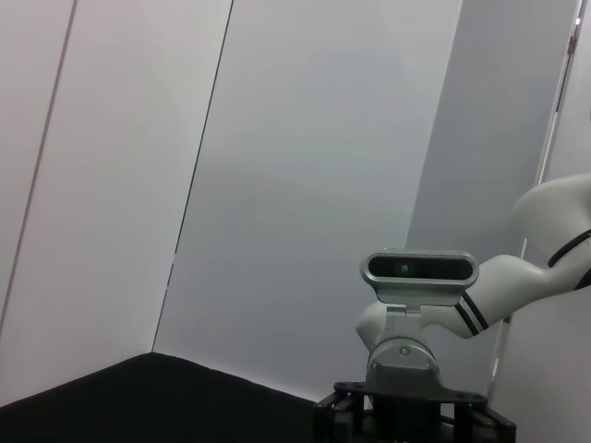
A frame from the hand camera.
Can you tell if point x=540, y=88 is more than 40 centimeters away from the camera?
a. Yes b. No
a.
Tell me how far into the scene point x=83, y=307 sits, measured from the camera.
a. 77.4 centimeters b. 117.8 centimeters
a.
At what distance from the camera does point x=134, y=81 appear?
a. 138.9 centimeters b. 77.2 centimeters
b.
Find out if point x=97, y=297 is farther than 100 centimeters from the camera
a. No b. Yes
a.
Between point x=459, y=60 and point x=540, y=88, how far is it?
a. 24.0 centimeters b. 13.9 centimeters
b.
